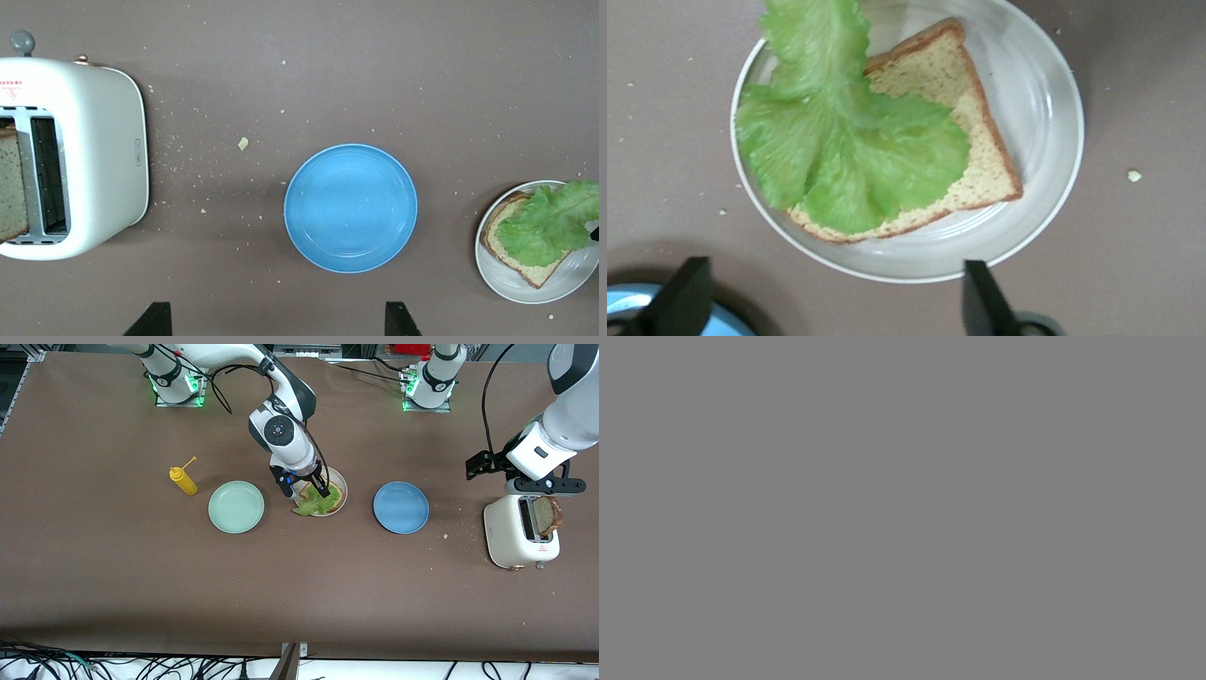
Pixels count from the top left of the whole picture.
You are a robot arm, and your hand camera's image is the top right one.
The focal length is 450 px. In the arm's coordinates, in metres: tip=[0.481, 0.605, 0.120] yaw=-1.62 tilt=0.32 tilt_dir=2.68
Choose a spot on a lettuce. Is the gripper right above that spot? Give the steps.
Lettuce: at (836, 124)
Spot straight below the gripper: (866, 175)
Offset right in the picture ≈ -0.014 m
Offset up in the picture ≈ 0.027 m
Picture right, in the arm's axes = (cos(yaw), sin(yaw)) = (cos(-1.62), sin(-1.62)) = (-0.049, -0.999)
Picture up, in the arm's axes = (-sin(yaw), cos(yaw)) = (0.999, -0.049)
Move = offset right × picture right + offset up × picture up = -0.014 × (-0.049, -0.999) + 0.027 × (0.999, -0.049) = (0.028, 0.013) m
Target = tip + move = (0.481, 0.605) + (0.028, 0.013) = (0.509, 0.618) m
Distance to move = √(0.028² + 0.013²) = 0.031 m
Lined up (within 0.02 m)? 0.031 ≥ 0.02, so no
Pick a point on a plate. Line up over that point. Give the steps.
Plate: at (1058, 118)
Spot straight below the gripper: (866, 175)
Offset right in the picture ≈ 0.102 m
Offset up in the picture ≈ 0.015 m
Picture right, in the arm's axes = (cos(yaw), sin(yaw)) = (cos(-1.62), sin(-1.62)) = (-0.049, -0.999)
Picture up, in the arm's axes = (-sin(yaw), cos(yaw)) = (0.999, -0.049)
Move = offset right × picture right + offset up × picture up = 0.102 × (-0.049, -0.999) + 0.015 × (0.999, -0.049) = (0.010, -0.103) m
Target = tip + move = (0.481, 0.605) + (0.010, -0.103) = (0.491, 0.502) m
Distance to move = √(0.010² + (-0.103)²) = 0.103 m
Lined up before the move (within 0.02 m)? 0.103 ≥ 0.02, so no
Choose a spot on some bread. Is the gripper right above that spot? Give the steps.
Bread: at (980, 147)
Spot straight below the gripper: (866, 175)
Offset right in the picture ≈ 0.060 m
Offset up in the picture ≈ -0.003 m
Picture right, in the arm's axes = (cos(yaw), sin(yaw)) = (cos(-1.62), sin(-1.62)) = (-0.049, -0.999)
Picture up, in the arm's axes = (-sin(yaw), cos(yaw)) = (0.999, -0.049)
Move = offset right × picture right + offset up × picture up = 0.060 × (-0.049, -0.999) + (-0.003) × (0.999, -0.049) = (-0.006, -0.060) m
Target = tip + move = (0.481, 0.605) + (-0.006, -0.060) = (0.475, 0.545) m
Distance to move = √((-0.006)² + (-0.060)²) = 0.060 m
Lined up (within 0.02 m)? 0.060 ≥ 0.02, so no
